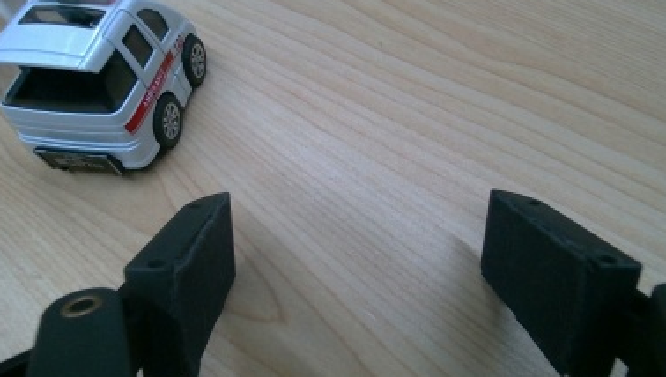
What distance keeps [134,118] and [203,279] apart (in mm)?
58

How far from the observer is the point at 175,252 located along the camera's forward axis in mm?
65

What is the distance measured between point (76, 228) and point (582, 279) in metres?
0.125

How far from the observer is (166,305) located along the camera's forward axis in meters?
0.061

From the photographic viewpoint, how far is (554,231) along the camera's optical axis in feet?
0.232

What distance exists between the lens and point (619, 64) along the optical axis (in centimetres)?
14.7

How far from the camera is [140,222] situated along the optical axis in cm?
11.1

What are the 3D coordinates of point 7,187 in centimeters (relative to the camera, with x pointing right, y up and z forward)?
(-10.1, 0.0, 11.6)

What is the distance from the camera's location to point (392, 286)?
10.3 centimetres

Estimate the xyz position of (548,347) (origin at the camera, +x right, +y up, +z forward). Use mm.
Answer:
(39, -29, 70)

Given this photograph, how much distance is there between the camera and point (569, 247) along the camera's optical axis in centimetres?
6.6

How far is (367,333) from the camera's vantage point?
0.097 m

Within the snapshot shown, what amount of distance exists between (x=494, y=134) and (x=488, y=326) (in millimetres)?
63

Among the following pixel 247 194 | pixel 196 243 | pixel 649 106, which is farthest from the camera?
pixel 649 106

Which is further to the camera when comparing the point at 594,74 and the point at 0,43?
the point at 594,74

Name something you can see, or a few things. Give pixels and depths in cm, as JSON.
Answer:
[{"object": "toy car", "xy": [97, 74], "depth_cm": 9.8}]

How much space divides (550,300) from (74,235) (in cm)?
12.1

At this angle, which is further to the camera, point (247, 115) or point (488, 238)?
point (247, 115)
